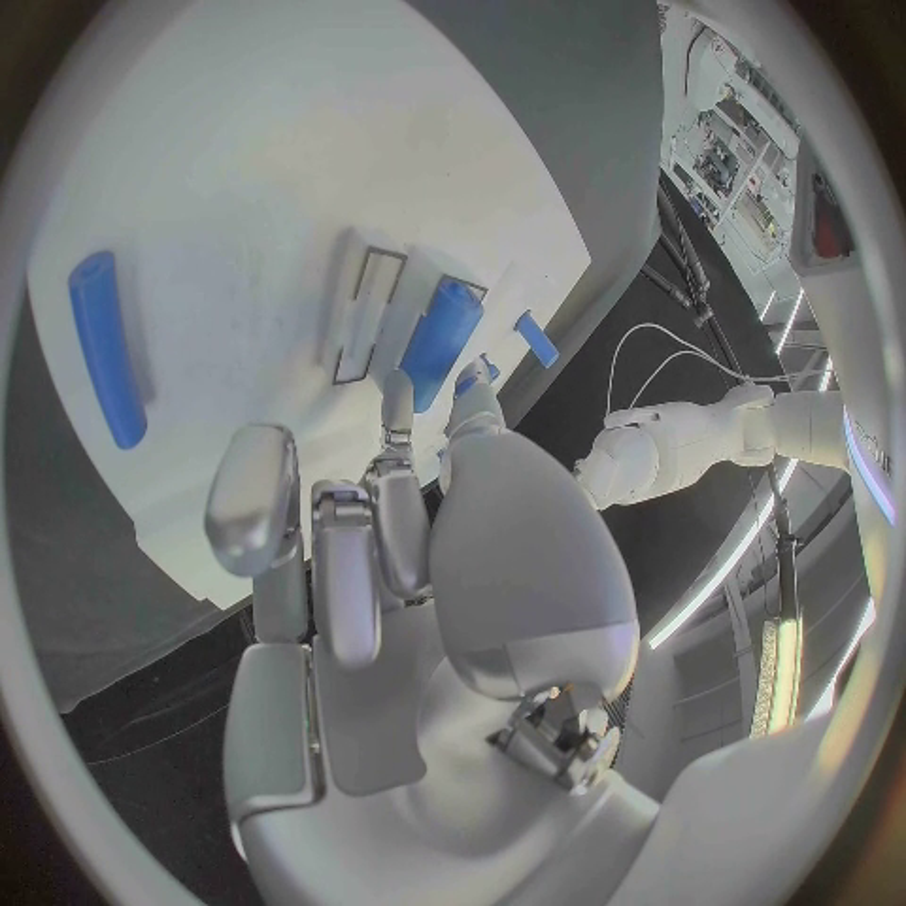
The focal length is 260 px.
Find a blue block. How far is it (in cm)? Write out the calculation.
Position in the image: (436, 335)
Opposite edges: (413, 332), (458, 355)
Size in pixels = √((458 − 413)² + (355 − 332)²) = 51 px
True size ≈ 2.5 cm
Distance = focal length × true size / size in pixels = 260 × 2.5 / 51 = 12.7 cm
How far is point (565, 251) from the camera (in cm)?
18.8
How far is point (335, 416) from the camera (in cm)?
14.7
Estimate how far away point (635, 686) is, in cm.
120.3
